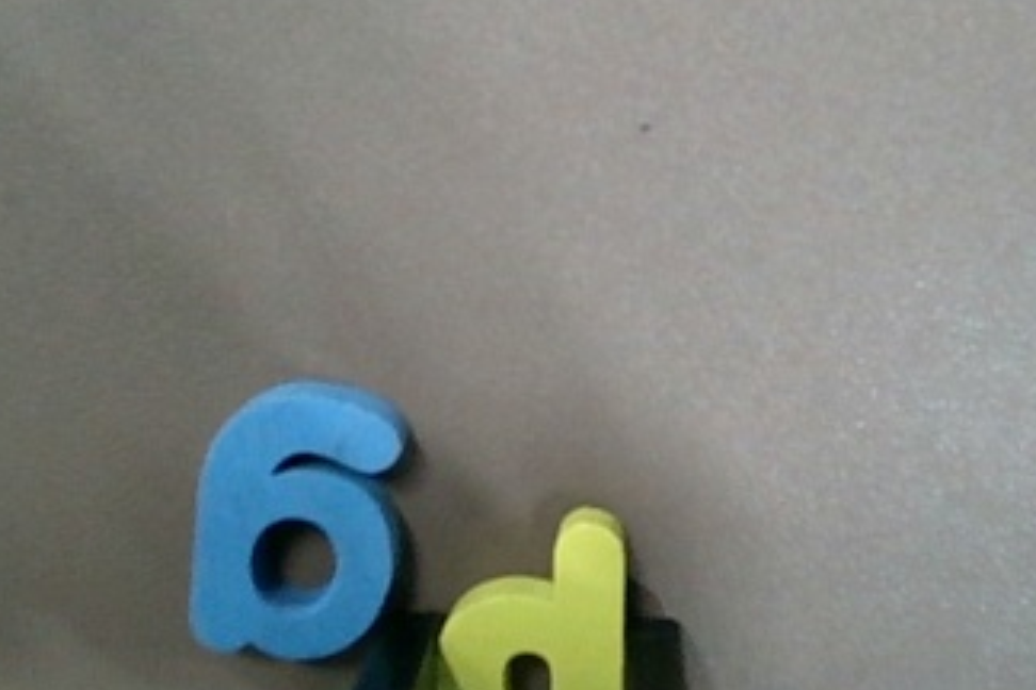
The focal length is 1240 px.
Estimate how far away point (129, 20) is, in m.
0.14
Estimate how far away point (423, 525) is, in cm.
15.4
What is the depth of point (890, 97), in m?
0.15
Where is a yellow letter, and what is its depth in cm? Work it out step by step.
Location: (567, 621)
Opposite edges: (443, 645), (622, 649)
Apparent size = √((622 − 443)² + (649 − 645)²) = 179 px
True size ≈ 2.2 cm
Depth = focal length × true size / apparent size = 1240 × 2.2 / 179 = 15.2 cm
